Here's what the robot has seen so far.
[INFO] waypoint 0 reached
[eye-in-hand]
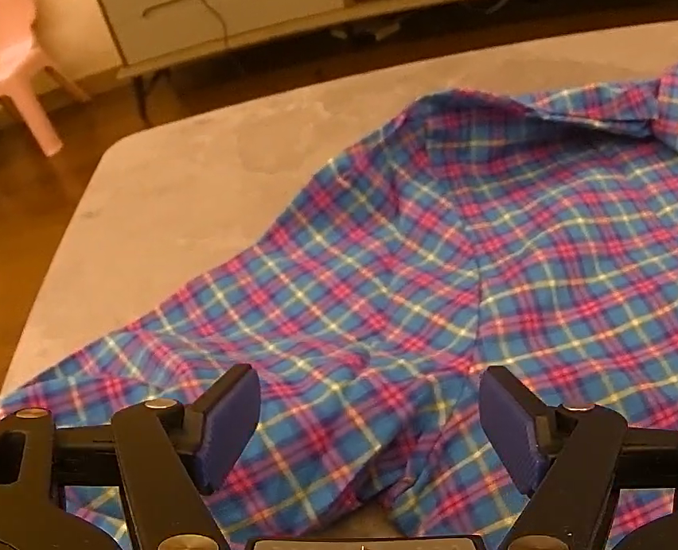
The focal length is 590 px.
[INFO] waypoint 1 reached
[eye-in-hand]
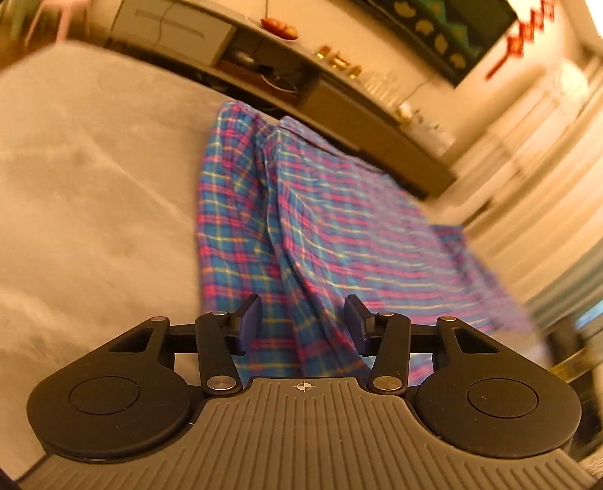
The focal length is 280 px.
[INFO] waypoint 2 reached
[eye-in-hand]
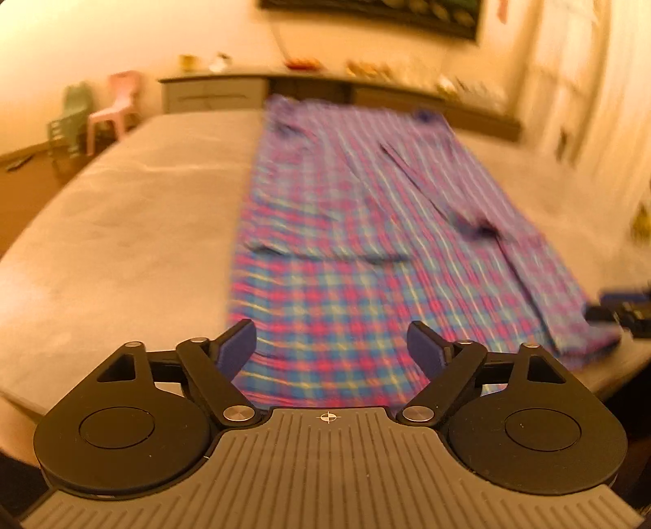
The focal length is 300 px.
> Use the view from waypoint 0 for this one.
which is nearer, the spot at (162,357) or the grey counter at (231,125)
the spot at (162,357)
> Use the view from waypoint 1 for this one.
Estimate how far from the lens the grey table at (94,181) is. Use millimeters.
168 millimeters
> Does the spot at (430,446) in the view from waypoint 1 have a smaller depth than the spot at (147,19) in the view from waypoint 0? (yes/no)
yes
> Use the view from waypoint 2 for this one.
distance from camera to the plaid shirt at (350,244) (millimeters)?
271 millimeters
